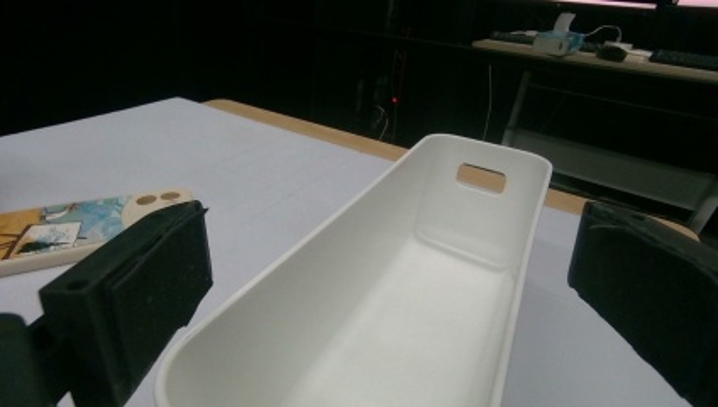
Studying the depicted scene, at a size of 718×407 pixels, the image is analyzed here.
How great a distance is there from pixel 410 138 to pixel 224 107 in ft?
5.079

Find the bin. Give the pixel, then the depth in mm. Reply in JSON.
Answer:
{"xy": [381, 323], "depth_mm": 255}

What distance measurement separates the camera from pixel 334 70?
1593 mm

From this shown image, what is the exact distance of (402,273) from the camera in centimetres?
30.0

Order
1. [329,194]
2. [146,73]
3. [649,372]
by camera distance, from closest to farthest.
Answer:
1. [649,372]
2. [329,194]
3. [146,73]

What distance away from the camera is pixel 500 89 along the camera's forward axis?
64.05 inches

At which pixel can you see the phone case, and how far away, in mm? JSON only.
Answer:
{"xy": [77, 223], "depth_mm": 309}

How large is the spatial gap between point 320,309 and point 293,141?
1.187 feet

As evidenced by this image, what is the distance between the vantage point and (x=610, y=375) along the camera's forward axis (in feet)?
0.773

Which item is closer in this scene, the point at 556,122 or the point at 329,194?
the point at 329,194

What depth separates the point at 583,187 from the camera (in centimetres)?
173.2

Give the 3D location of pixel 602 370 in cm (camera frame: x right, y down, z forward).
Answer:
(16.0, 10.9, 23.9)

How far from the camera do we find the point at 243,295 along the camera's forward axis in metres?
0.141

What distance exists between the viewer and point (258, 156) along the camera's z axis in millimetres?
477

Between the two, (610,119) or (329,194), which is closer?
(329,194)

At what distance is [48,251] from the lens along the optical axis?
277 millimetres

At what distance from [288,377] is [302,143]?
38.0cm

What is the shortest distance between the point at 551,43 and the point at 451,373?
3.774ft

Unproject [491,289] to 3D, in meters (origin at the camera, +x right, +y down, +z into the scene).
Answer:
(0.107, 0.069, 0.294)
